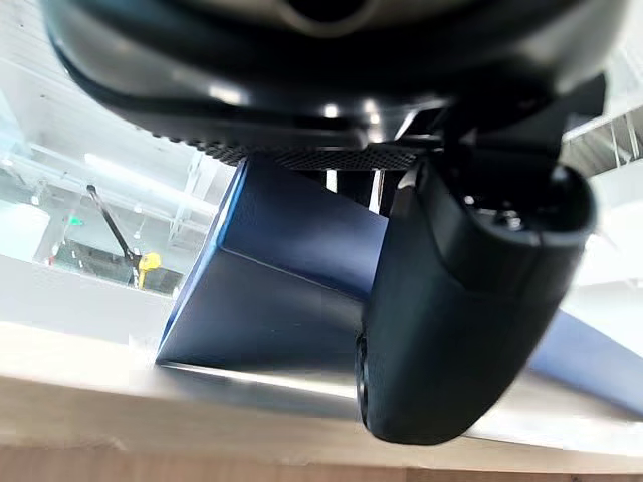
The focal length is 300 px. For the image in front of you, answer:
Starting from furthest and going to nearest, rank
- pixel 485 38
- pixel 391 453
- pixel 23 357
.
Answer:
1. pixel 391 453
2. pixel 23 357
3. pixel 485 38

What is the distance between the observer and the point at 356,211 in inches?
3.35

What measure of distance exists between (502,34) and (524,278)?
34 mm

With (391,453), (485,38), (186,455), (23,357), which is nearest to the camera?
(485,38)

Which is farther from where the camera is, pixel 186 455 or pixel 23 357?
pixel 186 455

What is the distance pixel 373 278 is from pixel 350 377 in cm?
4.2

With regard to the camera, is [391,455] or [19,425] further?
[391,455]

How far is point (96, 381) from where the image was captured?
7.2 centimetres

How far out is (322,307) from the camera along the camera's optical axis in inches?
3.07

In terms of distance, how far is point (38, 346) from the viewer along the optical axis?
7.4 centimetres

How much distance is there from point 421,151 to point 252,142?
0.04 m

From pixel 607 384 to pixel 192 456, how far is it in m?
0.18

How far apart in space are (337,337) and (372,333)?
21 millimetres

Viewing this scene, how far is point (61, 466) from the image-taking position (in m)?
0.09

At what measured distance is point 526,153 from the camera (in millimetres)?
48

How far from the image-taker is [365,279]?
0.253 ft

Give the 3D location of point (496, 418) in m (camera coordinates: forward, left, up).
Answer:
(0.147, -0.078, -0.080)

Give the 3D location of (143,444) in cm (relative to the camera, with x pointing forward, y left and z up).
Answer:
(8.7, 5.6, -5.5)

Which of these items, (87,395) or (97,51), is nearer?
(97,51)

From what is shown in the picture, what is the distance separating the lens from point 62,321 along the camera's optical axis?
161 mm

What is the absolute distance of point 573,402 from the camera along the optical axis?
13.8 centimetres

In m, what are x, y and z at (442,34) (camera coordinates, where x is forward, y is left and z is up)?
(0.041, -0.015, 0.030)

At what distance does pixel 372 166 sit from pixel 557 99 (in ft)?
0.14
